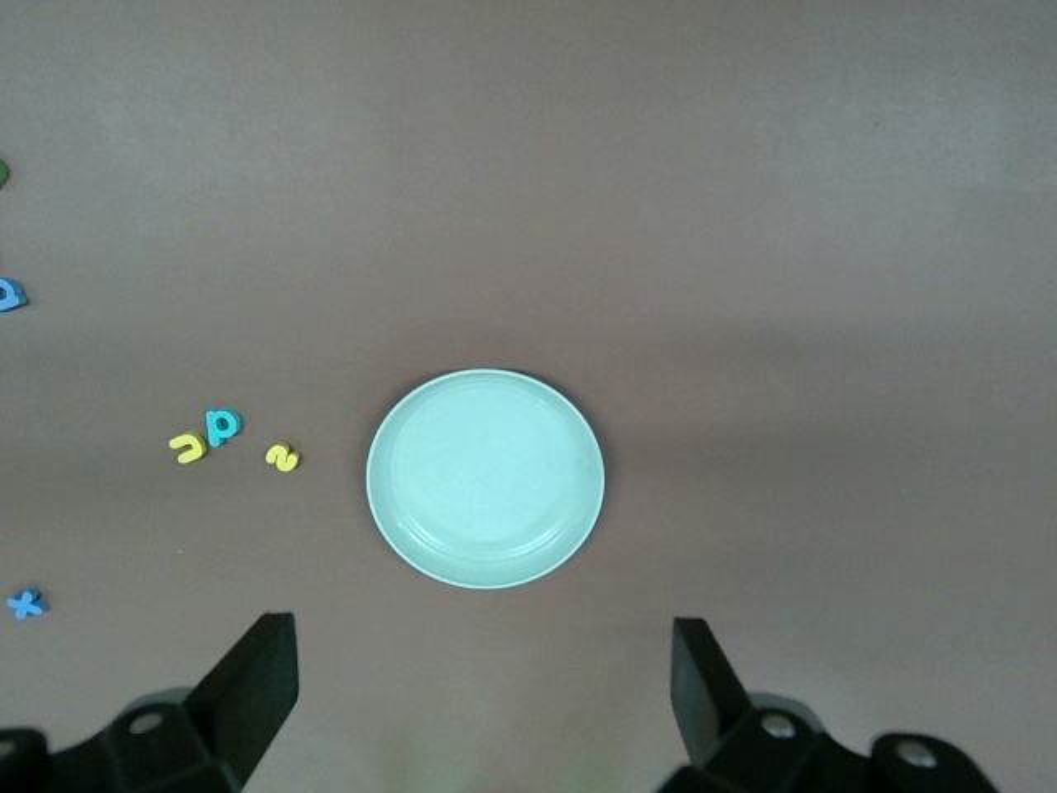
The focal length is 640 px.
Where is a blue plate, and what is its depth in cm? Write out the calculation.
Pixel: (486, 474)
Opposite edges: (367, 478), (603, 478)
Apparent size = 603 − 367 = 236 px
Physical size ≈ 19.7 cm
Depth = focal length × physical size ÷ apparent size = 640 × 19.7 ÷ 236 = 53.4 cm
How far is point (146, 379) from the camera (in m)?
0.52
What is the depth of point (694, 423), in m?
0.55
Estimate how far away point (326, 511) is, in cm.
56.3
